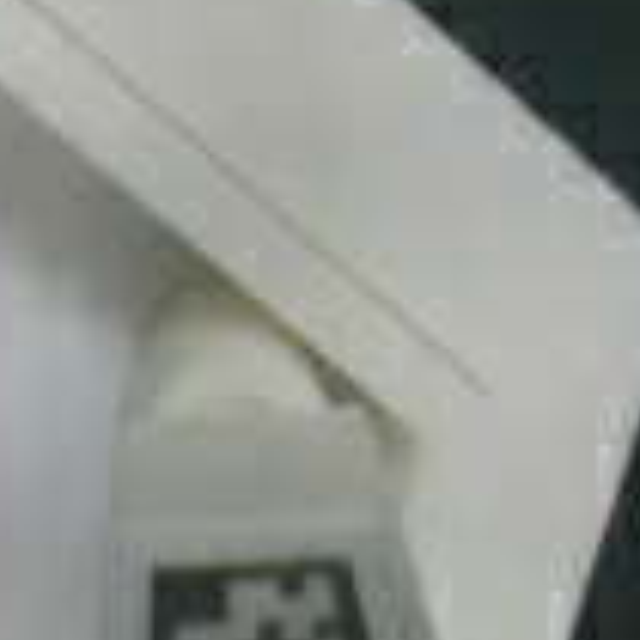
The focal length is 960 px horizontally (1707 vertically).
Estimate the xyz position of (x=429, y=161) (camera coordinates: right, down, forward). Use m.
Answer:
(0.014, -0.012, 0.129)

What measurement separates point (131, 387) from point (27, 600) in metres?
0.027

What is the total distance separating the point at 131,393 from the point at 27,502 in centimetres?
2.1

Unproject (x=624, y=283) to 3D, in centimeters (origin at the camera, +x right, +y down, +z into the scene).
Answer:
(4.1, -0.3, 13.6)

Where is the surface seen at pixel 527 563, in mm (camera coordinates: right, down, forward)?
(29, 19, 138)

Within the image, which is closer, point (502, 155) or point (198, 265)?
point (502, 155)

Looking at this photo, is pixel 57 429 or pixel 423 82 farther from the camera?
pixel 57 429

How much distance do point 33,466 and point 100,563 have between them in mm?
14

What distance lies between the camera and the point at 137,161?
0.123m

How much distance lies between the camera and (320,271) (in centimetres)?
12.8

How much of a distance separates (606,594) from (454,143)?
0.065m

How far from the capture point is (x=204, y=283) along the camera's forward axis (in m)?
0.149

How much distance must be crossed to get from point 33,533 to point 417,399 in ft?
0.210

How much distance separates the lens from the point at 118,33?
12.1cm

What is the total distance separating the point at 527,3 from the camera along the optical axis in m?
0.156

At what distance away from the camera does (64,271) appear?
14.8 centimetres

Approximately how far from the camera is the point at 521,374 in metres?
0.135

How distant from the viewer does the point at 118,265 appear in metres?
0.149

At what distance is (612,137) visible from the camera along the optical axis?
16.1 cm
